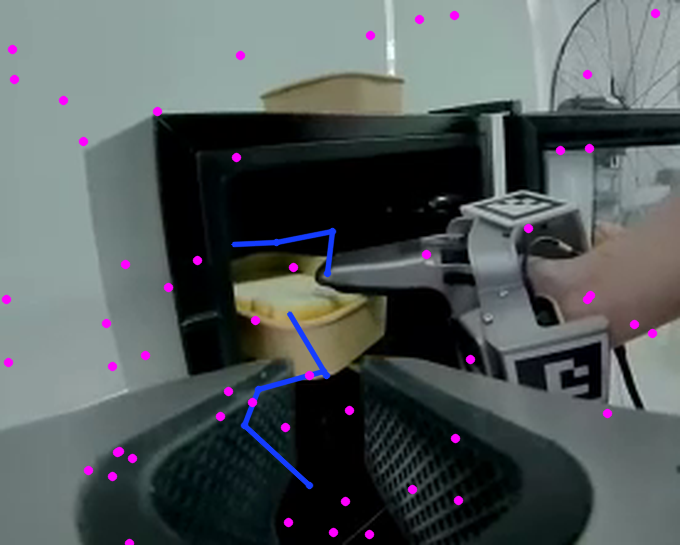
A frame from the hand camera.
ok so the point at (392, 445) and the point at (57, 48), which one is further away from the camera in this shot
the point at (57, 48)

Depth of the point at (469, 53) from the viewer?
160.1cm

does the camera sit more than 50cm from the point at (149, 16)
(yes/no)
yes

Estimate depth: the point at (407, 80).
131.9cm

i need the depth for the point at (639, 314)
19.0cm

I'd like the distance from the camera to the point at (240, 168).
19.5cm

